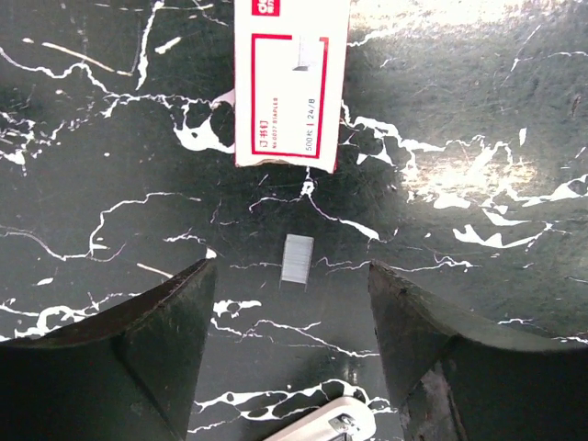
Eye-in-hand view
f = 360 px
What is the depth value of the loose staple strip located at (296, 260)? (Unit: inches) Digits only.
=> 6.7
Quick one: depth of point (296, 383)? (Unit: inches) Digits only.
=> 8.0
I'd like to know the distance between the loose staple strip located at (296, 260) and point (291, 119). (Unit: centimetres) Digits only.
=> 6.7
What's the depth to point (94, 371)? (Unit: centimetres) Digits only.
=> 6.1
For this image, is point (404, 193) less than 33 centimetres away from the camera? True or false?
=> True.
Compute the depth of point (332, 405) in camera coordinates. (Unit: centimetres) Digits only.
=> 20.1
